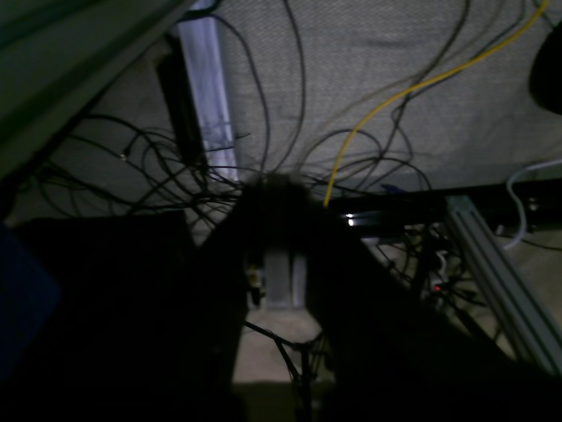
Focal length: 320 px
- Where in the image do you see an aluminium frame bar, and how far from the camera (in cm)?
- (494, 281), 56.4 centimetres
